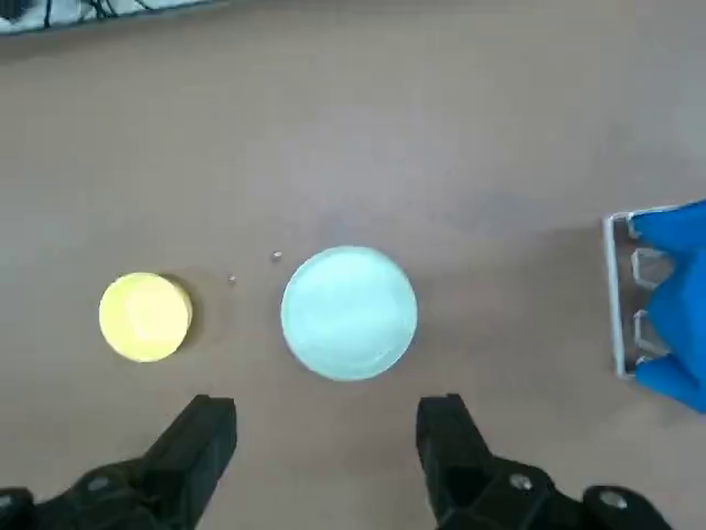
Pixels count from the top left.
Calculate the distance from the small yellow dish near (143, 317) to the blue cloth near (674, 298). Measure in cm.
Around 66.6 cm

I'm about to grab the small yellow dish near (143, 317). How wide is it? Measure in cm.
Around 11.7 cm

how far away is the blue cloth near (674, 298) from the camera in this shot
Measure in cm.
Around 47.0 cm

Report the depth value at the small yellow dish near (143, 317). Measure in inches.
Around 23.6 in

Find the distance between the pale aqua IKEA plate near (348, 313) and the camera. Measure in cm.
Around 59.8 cm

